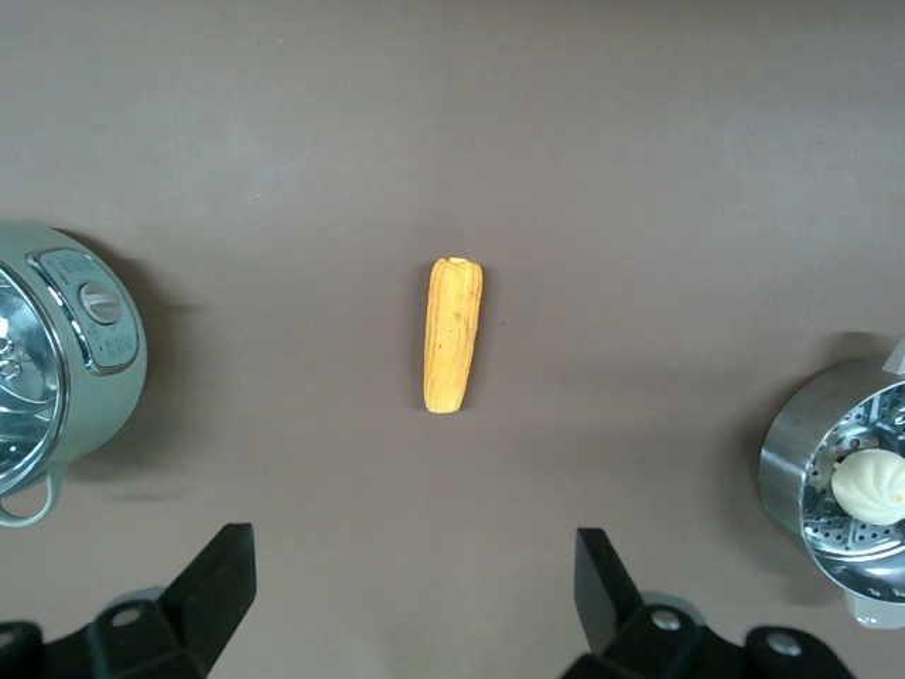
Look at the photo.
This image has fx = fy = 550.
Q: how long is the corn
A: Roughly 15.7 centimeters
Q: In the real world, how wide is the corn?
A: Roughly 5.0 centimeters
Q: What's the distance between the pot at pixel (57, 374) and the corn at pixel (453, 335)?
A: Roughly 34.1 centimeters
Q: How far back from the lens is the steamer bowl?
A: Roughly 52.7 centimeters
